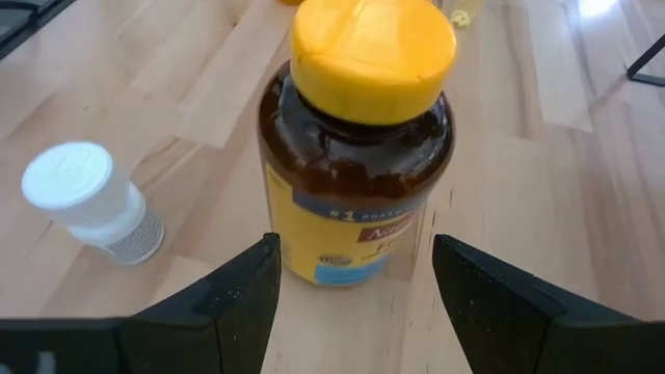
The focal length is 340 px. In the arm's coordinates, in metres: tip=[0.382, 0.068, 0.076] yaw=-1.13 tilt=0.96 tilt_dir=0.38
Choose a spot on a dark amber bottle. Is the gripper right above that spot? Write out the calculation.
Dark amber bottle: at (358, 197)
Where the gripper would land: (336, 314)
Error right in the image ~ -0.002 m
Error up in the image ~ 0.011 m
Image right, in the arm's axes = (cos(yaw), sin(yaw)) = (cos(-1.13), sin(-1.13)) = (0.427, -0.904)
Image up, in the arm's axes = (-sin(yaw), cos(yaw)) = (0.904, 0.427)
Move = error right * image right + error up * image up = -0.002 * (0.427, -0.904) + 0.011 * (0.904, 0.427) = (0.009, 0.007) m
Target = tip + move = (0.382, 0.068) + (0.009, 0.007) = (0.391, 0.075) m
Length of the move = sqrt(0.009**2 + 0.007**2) = 0.011 m
Lined up (within 0.02 m)? 0.011 < 0.02, so yes
